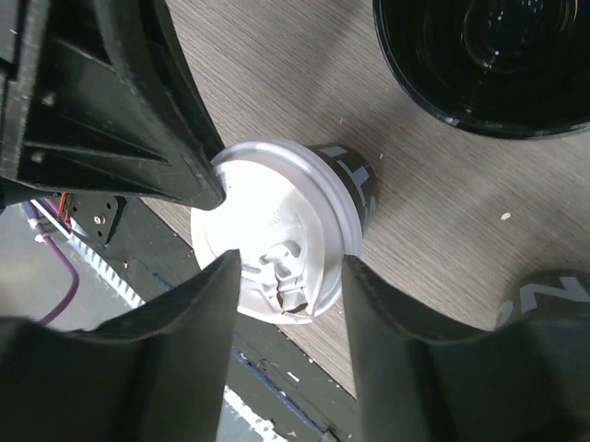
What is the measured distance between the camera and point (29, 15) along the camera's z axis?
0.082m

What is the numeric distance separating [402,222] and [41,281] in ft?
1.570

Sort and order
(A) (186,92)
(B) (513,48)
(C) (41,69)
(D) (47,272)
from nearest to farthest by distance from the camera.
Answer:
(C) (41,69), (A) (186,92), (B) (513,48), (D) (47,272)

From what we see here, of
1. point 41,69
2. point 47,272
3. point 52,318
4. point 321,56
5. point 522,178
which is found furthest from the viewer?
point 47,272

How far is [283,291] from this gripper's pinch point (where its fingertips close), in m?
0.024

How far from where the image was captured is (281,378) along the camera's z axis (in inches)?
13.07

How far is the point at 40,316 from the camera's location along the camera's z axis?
50.9cm

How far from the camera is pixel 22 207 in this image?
0.434m

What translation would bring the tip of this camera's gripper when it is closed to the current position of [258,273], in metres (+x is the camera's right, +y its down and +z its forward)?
(-0.015, 0.007, 0.023)

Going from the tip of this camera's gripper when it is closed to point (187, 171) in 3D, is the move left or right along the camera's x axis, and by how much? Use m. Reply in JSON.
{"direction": "left", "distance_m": 0.042}

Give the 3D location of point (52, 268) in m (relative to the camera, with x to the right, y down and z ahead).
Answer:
(-0.309, 0.061, 0.452)

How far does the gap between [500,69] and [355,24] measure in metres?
0.085

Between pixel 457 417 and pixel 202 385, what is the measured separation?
0.063 meters

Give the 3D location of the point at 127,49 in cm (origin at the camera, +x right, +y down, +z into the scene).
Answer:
(-4.5, -4.6, 9.6)

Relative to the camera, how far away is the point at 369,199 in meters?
0.205

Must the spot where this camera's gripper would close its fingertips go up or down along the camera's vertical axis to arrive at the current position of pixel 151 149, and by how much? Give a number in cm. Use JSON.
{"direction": "up", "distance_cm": 4.5}

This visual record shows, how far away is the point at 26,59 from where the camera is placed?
90 mm

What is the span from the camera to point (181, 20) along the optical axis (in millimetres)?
262

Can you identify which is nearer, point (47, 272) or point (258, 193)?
point (258, 193)

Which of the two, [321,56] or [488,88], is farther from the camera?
[321,56]

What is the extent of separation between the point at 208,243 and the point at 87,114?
0.080 m

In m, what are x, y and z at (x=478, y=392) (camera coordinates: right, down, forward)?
(0.023, 0.022, 0.046)

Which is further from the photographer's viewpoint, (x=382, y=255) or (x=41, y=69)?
(x=382, y=255)

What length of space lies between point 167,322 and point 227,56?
22.7 centimetres

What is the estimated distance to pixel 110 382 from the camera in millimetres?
53

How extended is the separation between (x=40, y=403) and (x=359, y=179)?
0.557 feet

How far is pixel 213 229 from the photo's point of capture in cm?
17.6
